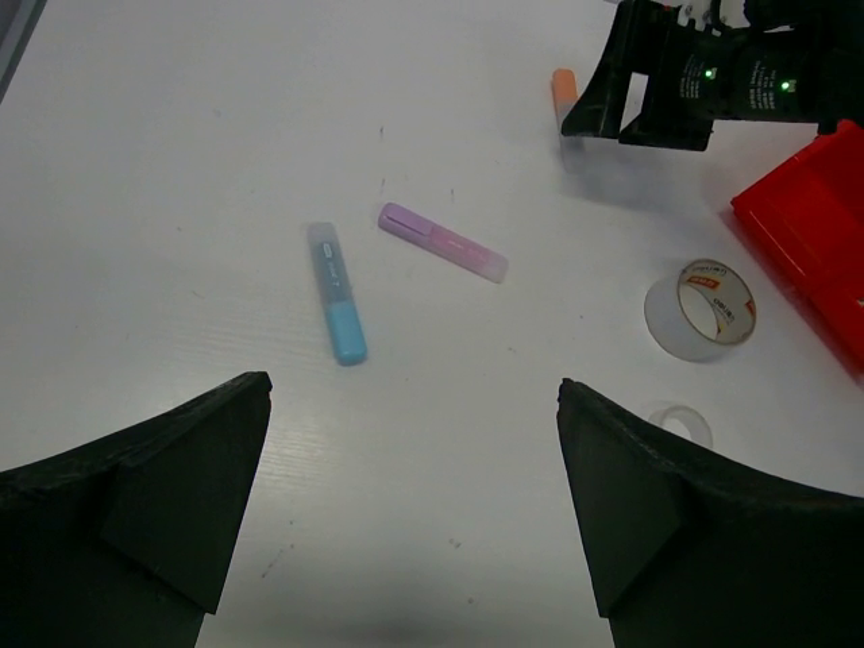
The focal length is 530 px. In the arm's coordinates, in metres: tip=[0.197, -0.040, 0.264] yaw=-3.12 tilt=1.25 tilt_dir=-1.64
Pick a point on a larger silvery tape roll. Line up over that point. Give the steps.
Larger silvery tape roll: at (694, 338)
Going straight down, the gripper lands at: (332, 472)
Offset right in the image ~ 0.293 m
Offset up in the image ~ 0.117 m
Image right, in the arm's axes = (cos(yaw), sin(yaw)) = (cos(-3.12), sin(-3.12)) = (-1.000, -0.022)
Image up, in the arm's axes = (-sin(yaw), cos(yaw)) = (0.022, -1.000)
Move = offset right * image right + offset up * image up = 0.293 * (-1.000, -0.022) + 0.117 * (0.022, -1.000) = (-0.290, -0.123) m
New position = tip + move = (0.197, -0.040) + (-0.290, -0.123) = (-0.093, -0.163) m
Distance to move = sqrt((-0.290)**2 + (-0.123)**2) = 0.315 m
Lined up to begin with (within 0.02 m)? 0.315 >= 0.02, so no
